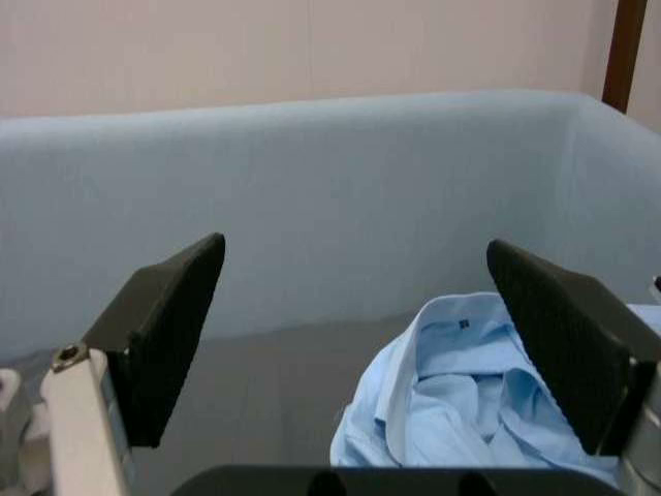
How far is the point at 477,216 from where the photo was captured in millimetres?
791

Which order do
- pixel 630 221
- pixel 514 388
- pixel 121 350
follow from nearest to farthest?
pixel 121 350 → pixel 514 388 → pixel 630 221

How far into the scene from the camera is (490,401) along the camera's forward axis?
0.43m

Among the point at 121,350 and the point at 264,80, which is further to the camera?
the point at 264,80

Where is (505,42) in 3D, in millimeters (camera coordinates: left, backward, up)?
(-446, -828, 389)

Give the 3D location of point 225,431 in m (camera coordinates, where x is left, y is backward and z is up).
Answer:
(0.149, -0.489, -0.199)

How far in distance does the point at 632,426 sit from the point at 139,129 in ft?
2.54

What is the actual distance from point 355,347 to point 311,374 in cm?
11.6

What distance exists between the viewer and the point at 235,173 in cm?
70.2

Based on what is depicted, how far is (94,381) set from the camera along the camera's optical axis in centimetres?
6.8

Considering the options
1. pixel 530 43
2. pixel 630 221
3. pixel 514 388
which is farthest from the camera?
pixel 530 43

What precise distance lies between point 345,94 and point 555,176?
1.702 ft

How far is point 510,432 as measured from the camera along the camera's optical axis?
408mm

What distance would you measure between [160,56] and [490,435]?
0.83 metres

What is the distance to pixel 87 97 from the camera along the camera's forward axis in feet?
2.44

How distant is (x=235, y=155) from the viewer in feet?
2.28

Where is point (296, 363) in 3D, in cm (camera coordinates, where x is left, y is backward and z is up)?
(5.7, -63.4, -16.0)

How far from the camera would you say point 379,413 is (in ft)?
1.27

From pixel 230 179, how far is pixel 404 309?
18.26 inches

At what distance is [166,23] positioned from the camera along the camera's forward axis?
2.395 ft

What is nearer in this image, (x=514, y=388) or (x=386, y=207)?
(x=514, y=388)

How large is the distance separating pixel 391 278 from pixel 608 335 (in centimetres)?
72.5

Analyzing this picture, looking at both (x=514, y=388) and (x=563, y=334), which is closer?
(x=563, y=334)
